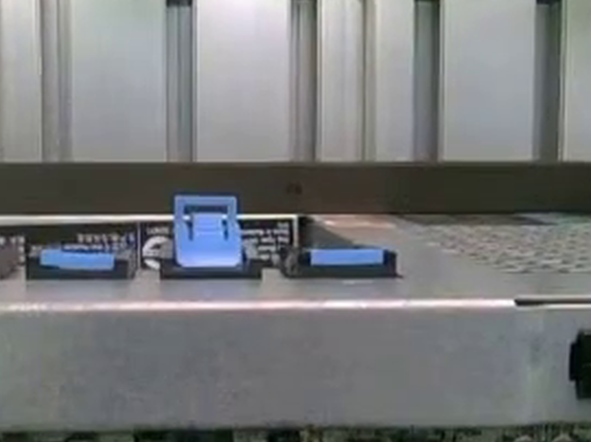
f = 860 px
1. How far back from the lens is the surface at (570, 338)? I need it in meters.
0.116 meters.
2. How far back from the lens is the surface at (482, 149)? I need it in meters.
0.288 meters.
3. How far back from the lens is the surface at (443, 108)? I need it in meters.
0.284 meters.
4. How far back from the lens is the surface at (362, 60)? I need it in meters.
0.283 meters.
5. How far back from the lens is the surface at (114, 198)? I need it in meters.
0.257 meters.
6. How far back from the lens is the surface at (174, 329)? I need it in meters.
0.108 meters.
